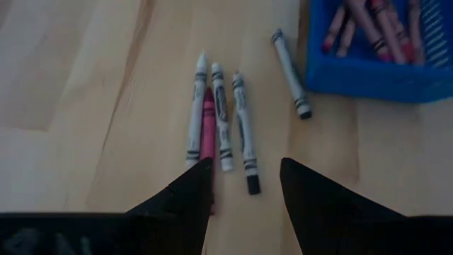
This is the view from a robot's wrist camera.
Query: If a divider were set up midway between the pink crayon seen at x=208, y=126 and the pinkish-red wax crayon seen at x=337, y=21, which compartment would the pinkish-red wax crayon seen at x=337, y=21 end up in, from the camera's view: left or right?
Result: right
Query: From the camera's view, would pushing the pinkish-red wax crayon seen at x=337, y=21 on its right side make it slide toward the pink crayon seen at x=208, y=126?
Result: yes
